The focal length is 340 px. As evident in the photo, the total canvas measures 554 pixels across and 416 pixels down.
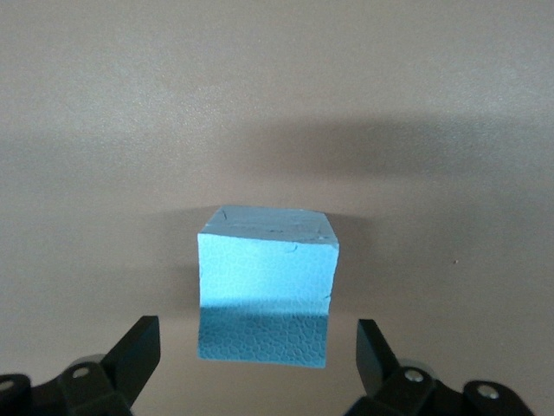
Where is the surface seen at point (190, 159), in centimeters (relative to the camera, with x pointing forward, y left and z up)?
(19.2, 5.1, 3.0)

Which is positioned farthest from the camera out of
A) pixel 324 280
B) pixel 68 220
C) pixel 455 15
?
pixel 68 220

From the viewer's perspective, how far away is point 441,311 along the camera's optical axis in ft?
0.692

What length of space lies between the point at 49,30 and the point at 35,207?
99mm

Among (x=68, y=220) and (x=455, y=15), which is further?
(x=68, y=220)

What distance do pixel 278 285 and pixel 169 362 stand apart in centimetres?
13.2

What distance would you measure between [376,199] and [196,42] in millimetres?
132

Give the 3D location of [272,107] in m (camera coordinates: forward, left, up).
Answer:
(0.185, 0.004, 0.057)

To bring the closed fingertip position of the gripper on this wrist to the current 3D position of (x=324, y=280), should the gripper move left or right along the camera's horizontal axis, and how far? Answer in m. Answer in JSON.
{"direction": "right", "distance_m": 0.028}

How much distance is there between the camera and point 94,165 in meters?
0.193

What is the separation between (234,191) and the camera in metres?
0.196

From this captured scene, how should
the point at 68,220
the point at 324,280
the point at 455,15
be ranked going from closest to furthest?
the point at 324,280 < the point at 455,15 < the point at 68,220

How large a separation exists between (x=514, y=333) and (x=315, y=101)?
7.61 inches

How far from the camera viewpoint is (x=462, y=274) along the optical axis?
20.6cm

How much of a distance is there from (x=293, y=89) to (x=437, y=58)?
0.260ft

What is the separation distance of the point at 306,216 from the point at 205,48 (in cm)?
10.5

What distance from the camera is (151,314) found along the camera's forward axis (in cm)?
21.3

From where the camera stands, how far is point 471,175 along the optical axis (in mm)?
192

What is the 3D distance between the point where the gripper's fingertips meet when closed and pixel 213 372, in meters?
0.080

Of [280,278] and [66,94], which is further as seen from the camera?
[66,94]

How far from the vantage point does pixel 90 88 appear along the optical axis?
0.184 m

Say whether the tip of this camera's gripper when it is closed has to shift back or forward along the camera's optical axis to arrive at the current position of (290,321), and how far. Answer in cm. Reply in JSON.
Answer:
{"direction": "back", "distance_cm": 2.5}

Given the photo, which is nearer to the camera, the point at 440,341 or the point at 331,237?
the point at 331,237

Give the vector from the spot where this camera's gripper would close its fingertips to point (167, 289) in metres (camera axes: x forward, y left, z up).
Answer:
(0.045, 0.060, 0.014)

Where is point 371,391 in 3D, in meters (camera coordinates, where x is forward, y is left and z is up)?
(0.123, -0.034, -0.066)

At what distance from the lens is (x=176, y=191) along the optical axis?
7.71 inches

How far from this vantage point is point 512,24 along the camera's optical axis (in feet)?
0.574
